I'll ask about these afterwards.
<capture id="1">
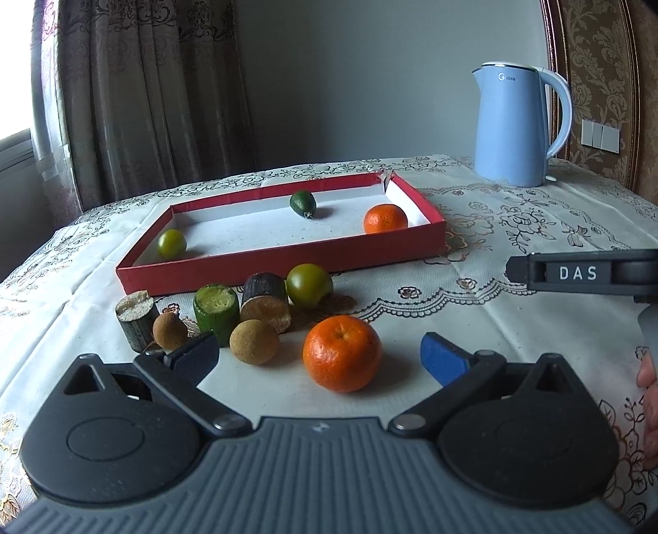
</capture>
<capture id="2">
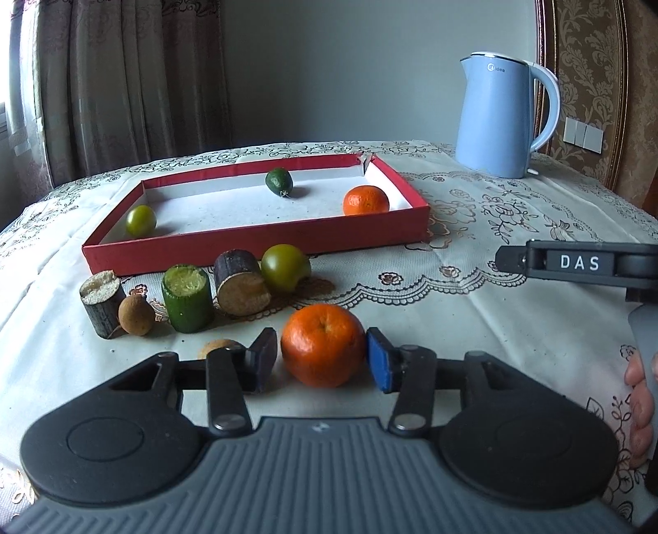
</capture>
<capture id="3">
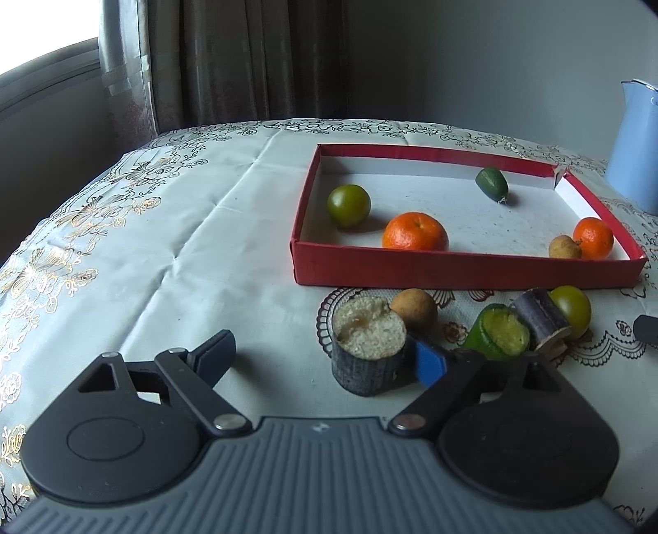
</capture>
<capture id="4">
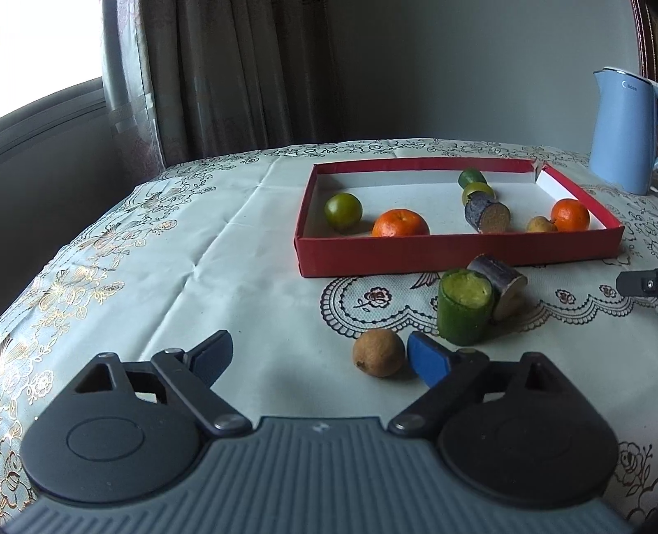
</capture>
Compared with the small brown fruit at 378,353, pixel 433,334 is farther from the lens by 0.03 m.
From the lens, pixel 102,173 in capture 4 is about 0.63 m away.
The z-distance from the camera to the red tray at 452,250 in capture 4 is 0.20 m.
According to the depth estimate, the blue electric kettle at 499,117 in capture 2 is 0.43 m from the camera.
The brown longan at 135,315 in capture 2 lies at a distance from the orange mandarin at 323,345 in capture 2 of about 0.12 m.
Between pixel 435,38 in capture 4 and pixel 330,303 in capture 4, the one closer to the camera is pixel 330,303 in capture 4.
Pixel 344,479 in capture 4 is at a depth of 0.04 m.
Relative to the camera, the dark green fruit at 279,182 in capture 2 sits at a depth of 0.35 m.
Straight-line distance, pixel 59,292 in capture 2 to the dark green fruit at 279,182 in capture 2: 0.27 m.
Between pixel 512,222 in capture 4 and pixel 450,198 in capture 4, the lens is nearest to pixel 512,222 in capture 4.
